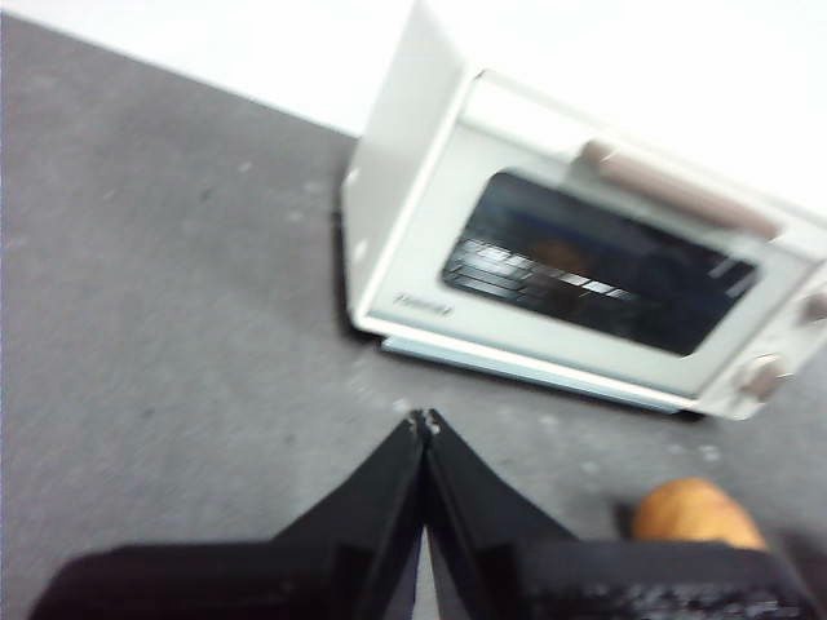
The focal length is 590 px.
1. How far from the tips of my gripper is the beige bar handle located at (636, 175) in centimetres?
25 cm.
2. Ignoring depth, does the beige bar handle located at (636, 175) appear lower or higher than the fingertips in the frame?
Higher.
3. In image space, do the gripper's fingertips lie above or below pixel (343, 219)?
Below.
